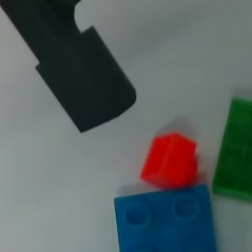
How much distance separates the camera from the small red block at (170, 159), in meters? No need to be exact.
0.21 m
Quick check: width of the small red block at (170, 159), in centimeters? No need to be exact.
2 cm
